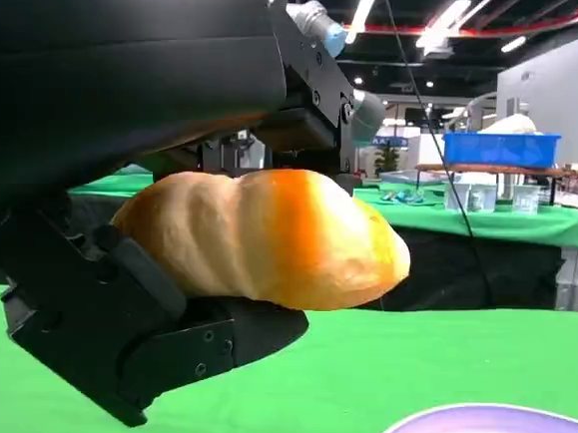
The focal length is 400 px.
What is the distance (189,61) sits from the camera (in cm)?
6.8

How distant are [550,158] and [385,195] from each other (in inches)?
14.02

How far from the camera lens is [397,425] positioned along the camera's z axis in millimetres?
224

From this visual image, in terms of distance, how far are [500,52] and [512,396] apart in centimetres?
583.0

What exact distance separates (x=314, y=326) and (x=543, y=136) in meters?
0.70

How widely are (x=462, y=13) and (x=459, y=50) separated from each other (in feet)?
1.52

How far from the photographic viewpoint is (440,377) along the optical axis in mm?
333

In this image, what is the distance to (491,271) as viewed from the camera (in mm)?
787

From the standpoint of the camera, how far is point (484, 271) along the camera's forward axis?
788 mm

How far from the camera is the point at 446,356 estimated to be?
37.0 centimetres

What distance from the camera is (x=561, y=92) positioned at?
3.763 feet

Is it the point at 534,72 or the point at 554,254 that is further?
the point at 534,72

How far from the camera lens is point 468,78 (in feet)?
16.72

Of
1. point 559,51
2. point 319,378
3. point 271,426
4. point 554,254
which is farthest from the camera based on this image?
point 559,51

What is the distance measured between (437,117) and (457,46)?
0.94 meters

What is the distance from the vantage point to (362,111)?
136.4cm

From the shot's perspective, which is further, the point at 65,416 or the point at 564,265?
the point at 564,265

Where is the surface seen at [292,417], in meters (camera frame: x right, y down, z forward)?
(0.003, 0.143, 0.277)

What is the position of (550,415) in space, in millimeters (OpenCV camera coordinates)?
(161, 124, 238)

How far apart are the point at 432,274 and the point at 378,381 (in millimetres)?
520

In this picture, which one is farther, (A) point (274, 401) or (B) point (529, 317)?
(B) point (529, 317)

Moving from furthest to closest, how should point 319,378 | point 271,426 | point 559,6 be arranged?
point 559,6 > point 319,378 > point 271,426

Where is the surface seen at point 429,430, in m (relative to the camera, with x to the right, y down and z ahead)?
(0.084, 0.129, 0.233)
